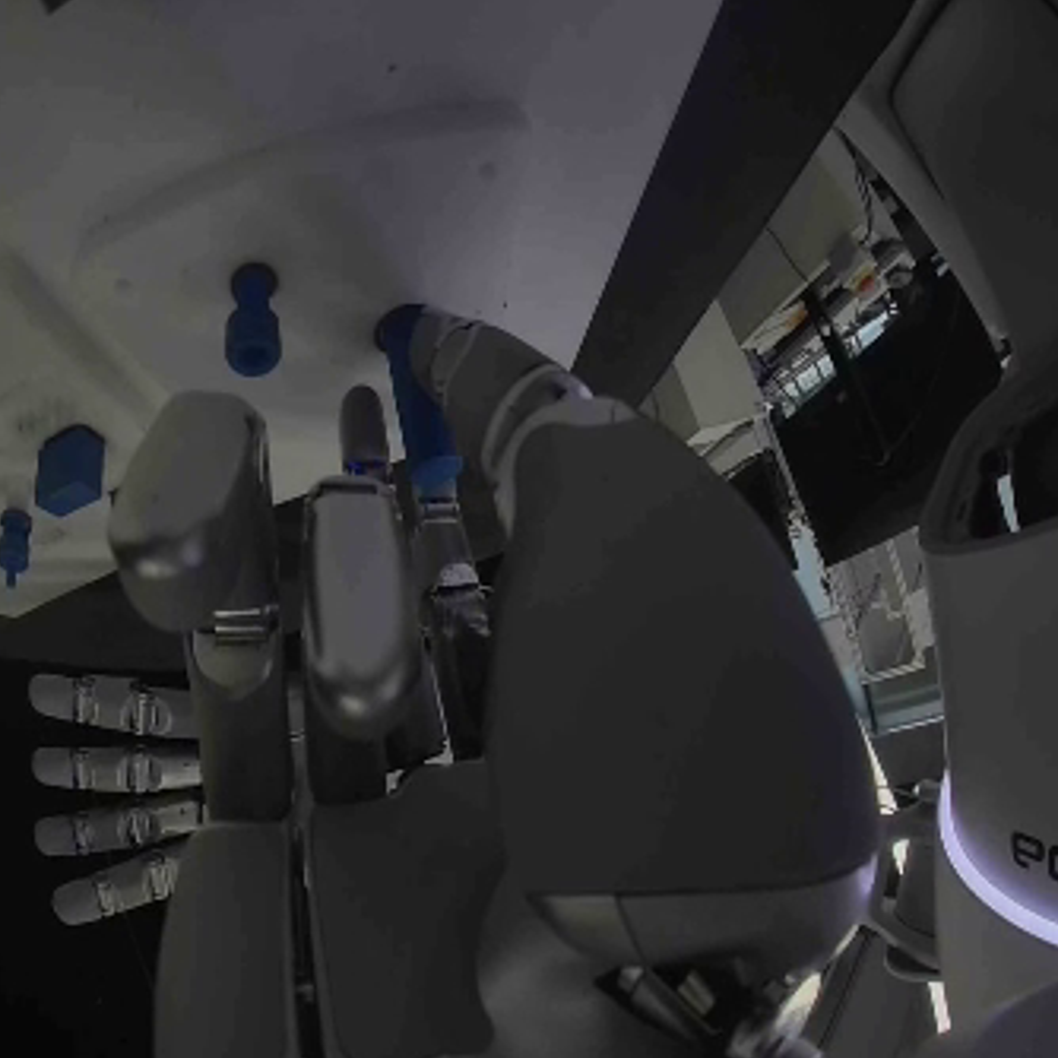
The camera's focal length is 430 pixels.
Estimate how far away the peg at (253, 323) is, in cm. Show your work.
Physical size ≈ 2.4 cm
Edge pixels: (253, 261), (253, 378)
Apparent size = 378 - 261 = 117 px
Depth = focal length × physical size / apparent size = 430 × 2.4 / 117 = 8.8 cm
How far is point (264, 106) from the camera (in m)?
0.061
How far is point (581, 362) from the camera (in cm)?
21.5
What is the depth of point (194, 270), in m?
0.078
